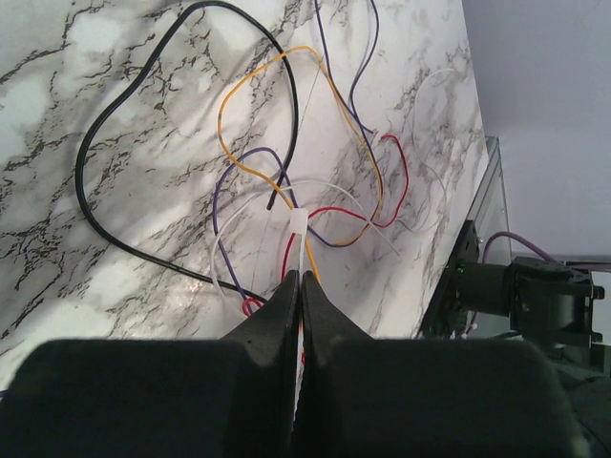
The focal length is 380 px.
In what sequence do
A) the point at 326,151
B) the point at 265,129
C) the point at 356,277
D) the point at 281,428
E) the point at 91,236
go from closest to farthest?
the point at 281,428 < the point at 91,236 < the point at 265,129 < the point at 326,151 < the point at 356,277

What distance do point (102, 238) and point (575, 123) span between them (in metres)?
0.68

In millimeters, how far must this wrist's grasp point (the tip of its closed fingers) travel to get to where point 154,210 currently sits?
71

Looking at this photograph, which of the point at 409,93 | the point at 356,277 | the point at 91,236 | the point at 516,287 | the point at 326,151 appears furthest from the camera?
the point at 516,287

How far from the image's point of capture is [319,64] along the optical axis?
257mm

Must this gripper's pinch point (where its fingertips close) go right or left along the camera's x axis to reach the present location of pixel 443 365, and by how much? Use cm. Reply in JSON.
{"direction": "right", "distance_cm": 1.8}

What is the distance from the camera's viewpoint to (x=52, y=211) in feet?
0.45

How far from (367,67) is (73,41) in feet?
0.74

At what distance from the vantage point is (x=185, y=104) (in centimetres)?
18.0

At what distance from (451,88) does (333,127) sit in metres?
0.27

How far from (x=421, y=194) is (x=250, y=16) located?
258 millimetres

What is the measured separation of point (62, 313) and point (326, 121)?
19.7 centimetres

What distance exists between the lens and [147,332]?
169mm

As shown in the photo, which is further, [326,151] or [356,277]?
[356,277]

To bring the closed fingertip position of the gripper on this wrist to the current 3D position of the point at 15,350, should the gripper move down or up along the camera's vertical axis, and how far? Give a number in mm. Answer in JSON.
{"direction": "down", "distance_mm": 25}

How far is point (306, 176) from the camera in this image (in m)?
0.25

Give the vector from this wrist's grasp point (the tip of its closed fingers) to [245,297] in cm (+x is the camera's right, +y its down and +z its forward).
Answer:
(-2.7, 2.0, 6.3)

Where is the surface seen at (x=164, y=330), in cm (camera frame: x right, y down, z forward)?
(-6.6, 4.7, 17.5)

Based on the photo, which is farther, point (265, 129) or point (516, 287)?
point (516, 287)

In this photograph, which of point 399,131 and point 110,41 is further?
point 399,131

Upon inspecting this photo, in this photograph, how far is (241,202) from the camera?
8.19 inches

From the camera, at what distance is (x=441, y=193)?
44.3 centimetres

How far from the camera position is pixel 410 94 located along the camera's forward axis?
1.219 feet

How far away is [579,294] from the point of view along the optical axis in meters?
0.37

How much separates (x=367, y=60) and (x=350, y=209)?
0.406 ft

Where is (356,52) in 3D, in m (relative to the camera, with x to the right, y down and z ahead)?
(0.040, -0.140, 0.293)

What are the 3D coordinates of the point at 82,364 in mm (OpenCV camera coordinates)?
(-19, 12, 32)
